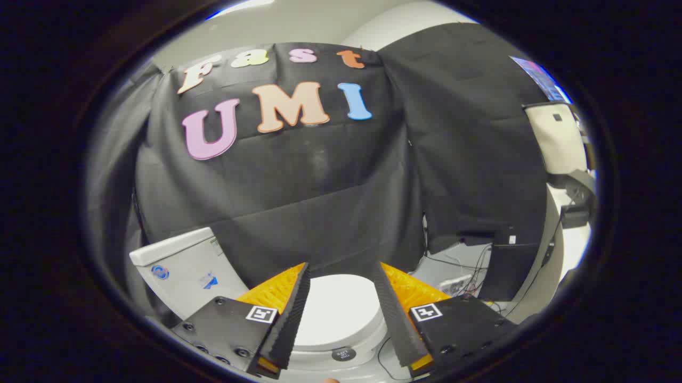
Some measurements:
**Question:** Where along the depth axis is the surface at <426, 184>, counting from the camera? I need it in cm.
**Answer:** 97cm

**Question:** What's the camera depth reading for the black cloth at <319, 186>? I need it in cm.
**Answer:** 80cm

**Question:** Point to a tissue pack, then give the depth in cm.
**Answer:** can't see any tissue pack

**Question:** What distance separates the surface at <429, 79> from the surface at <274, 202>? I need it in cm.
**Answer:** 115cm

